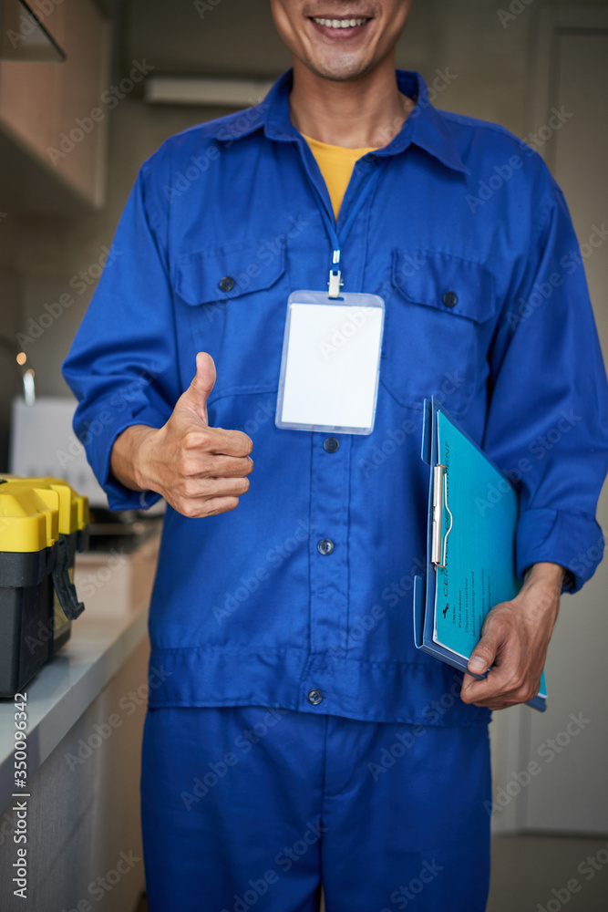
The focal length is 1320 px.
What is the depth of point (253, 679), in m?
1.420
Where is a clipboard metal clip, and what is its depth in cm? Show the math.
Position in the image: (438, 515)
Opposite edges: (439, 566), (440, 462)
Apparent span = √((440 - 439)² + (566 - 462)²) = 104 px
Real span ≈ 10.2 cm
Distance from the camera = focal length · real span / apparent span = 1320 · 10.2 / 104 = 129.5 cm
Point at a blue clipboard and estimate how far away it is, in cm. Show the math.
Position in the image: (463, 544)
Opposite edges: (433, 397), (474, 676)
Apparent span = √((474 - 433)² + (676 - 397)²) = 282 px
Real span ≈ 28.5 cm
Distance from the camera = focal length · real span / apparent span = 1320 · 28.5 / 282 = 133.4 cm
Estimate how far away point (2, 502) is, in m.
1.365
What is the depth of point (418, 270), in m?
1.463
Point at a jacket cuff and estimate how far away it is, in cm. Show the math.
Position in the image: (105, 452)
Opposite edges: (114, 411), (121, 509)
Apparent span = √((121 - 114)² + (509 - 411)²) = 98 px
Real span ≈ 10.6 cm
Distance from the camera = focal length · real span / apparent span = 1320 · 10.6 / 98 = 142.8 cm
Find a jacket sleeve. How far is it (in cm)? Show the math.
Position in the image: (125, 343)
Opposite edges: (111, 507), (147, 162)
Apparent span = √((147 - 111)² + (507 - 162)²) = 347 px
Real span ≈ 39.1 cm
Distance from the camera = focal length · real span / apparent span = 1320 · 39.1 / 347 = 148.7 cm
